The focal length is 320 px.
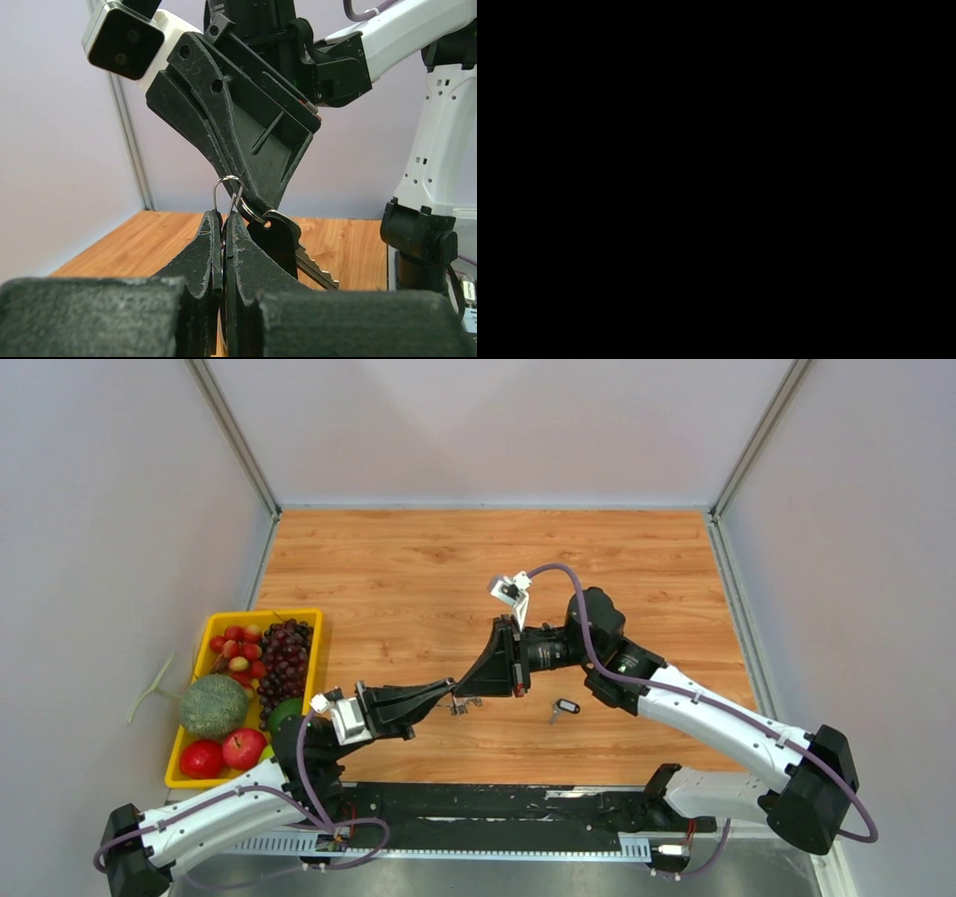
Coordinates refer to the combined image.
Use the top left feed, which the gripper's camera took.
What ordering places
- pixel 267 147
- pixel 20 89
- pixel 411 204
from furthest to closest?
pixel 20 89
pixel 411 204
pixel 267 147

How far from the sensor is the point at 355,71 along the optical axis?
0.960 ft

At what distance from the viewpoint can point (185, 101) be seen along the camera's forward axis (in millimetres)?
194

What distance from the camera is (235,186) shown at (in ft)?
0.504

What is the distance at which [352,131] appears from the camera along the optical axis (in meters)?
0.758

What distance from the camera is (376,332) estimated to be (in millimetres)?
32

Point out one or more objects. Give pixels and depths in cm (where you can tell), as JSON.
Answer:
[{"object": "black-headed key", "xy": [281, 238], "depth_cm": 14.2}, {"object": "keyring", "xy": [226, 182]}]

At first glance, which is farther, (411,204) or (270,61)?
(411,204)

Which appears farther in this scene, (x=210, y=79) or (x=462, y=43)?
(x=462, y=43)

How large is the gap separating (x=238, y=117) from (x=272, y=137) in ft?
0.077

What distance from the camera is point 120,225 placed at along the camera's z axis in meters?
0.934

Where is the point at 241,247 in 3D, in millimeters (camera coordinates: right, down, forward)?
(1, 21, 100)

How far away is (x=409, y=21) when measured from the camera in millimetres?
339

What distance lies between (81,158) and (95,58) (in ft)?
2.337

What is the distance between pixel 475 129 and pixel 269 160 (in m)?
0.687

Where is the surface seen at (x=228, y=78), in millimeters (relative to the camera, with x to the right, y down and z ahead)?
(-6, -61, 194)

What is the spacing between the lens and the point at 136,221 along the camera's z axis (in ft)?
3.090

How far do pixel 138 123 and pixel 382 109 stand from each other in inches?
26.58
